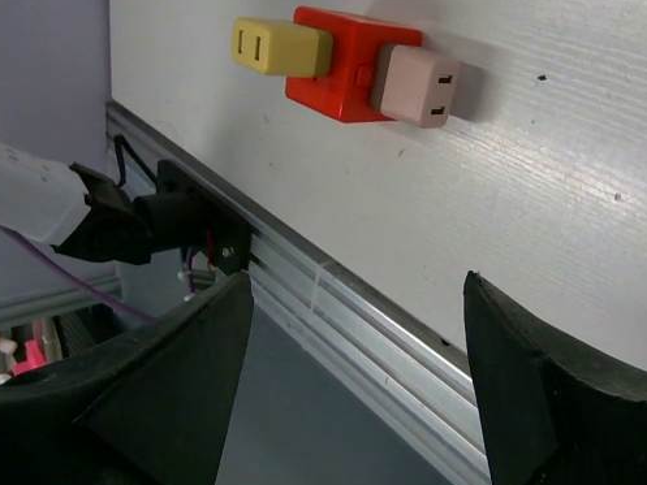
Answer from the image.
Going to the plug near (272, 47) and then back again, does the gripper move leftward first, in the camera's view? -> yes
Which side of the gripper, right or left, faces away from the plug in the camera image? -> right
